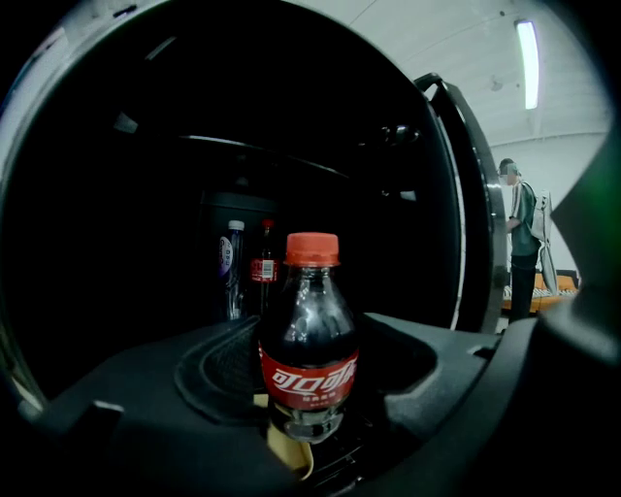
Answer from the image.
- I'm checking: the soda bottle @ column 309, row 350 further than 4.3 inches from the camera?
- No.
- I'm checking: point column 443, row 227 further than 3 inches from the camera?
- Yes.
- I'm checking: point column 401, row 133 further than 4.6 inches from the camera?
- Yes.
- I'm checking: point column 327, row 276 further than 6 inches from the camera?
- No.
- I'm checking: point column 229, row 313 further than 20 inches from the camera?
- No.
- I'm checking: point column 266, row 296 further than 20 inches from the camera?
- No.
